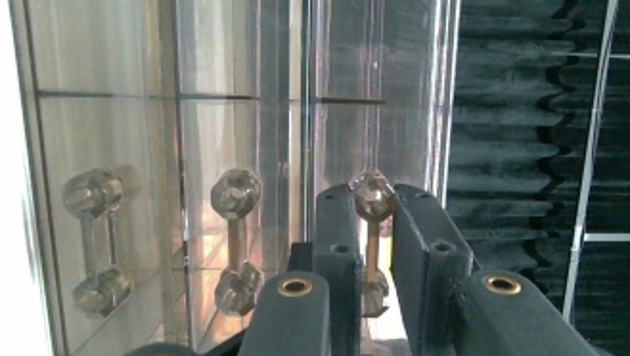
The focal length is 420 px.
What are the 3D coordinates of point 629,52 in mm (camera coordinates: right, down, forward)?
(1363, -545, 1739)

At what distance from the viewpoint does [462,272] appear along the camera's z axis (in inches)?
2.92

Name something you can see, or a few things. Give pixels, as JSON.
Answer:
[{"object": "drawer handle", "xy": [372, 194]}]

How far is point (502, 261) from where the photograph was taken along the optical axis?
1.91m

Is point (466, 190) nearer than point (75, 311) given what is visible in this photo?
No

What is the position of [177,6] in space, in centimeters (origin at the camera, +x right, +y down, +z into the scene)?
(-3.2, -4.1, 10.1)

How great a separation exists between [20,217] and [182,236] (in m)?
0.04

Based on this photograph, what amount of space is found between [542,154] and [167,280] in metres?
2.02

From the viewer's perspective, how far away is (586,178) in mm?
1813

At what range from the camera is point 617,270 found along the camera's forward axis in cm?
187.9

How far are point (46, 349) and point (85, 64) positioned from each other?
0.254 ft

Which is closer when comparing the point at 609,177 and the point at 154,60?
the point at 154,60

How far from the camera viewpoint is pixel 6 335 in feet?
0.34

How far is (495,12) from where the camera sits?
1.73m

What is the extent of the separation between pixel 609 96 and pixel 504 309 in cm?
216.2

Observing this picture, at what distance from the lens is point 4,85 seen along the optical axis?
0.10m

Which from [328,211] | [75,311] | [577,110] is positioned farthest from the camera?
[577,110]

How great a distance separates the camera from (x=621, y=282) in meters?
1.89
